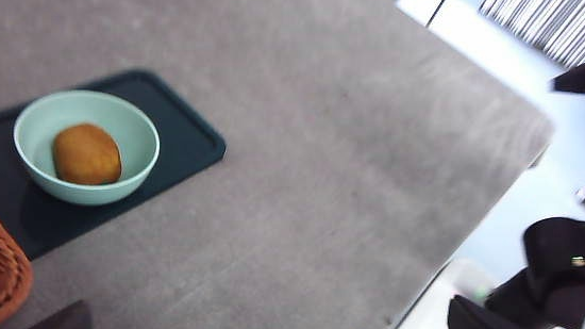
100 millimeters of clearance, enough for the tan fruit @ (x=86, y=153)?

yes

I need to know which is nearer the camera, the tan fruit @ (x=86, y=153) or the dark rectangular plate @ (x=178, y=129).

the tan fruit

